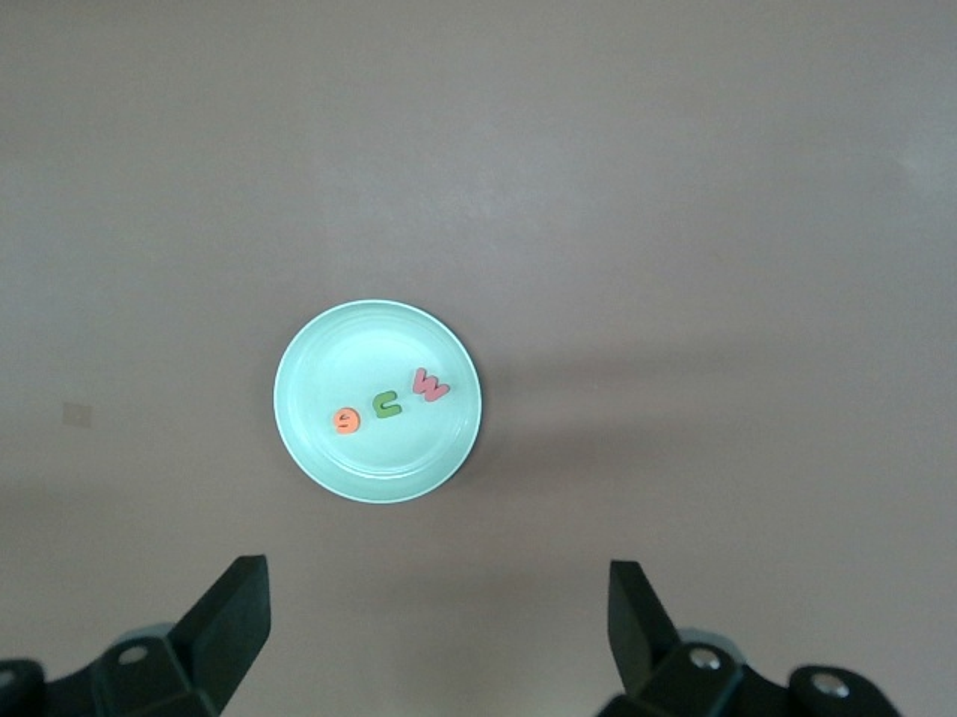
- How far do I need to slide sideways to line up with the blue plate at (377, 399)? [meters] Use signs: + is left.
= 0.088
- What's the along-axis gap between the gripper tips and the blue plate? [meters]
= 0.404
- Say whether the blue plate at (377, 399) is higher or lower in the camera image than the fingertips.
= higher
